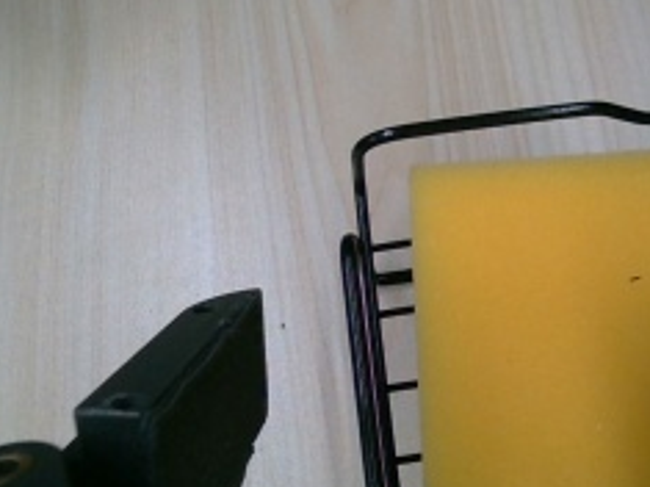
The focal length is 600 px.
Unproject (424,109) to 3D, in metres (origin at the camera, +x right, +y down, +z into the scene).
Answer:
(0.034, -0.045, 0.202)

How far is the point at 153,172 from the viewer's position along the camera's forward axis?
216 millimetres

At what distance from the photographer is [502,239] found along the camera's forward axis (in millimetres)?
116

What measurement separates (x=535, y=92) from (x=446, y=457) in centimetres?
13.5

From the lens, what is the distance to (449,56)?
8.11 inches

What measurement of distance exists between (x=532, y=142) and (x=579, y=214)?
0.083m

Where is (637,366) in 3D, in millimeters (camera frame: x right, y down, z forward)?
(58, 23, 103)

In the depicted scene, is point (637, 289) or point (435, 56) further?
point (435, 56)

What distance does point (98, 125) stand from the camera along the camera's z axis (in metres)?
0.226

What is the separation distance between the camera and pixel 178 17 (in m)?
0.233

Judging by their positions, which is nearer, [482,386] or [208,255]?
[482,386]

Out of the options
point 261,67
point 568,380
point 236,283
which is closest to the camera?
point 568,380

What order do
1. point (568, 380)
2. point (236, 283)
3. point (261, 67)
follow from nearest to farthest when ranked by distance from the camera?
point (568, 380) < point (236, 283) < point (261, 67)

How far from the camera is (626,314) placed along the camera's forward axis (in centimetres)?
10.6

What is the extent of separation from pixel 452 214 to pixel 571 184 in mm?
25

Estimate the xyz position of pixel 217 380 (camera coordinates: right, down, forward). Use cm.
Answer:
(-1.3, 1.7, 7.9)

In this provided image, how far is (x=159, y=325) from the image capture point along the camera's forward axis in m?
0.199

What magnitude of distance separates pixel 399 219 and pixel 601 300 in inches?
3.58

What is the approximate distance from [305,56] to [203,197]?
0.061 meters

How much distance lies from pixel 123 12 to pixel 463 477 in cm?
20.8

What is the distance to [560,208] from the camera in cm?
11.5

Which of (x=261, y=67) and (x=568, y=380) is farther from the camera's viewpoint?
(x=261, y=67)

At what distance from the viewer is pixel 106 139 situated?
22.3 cm
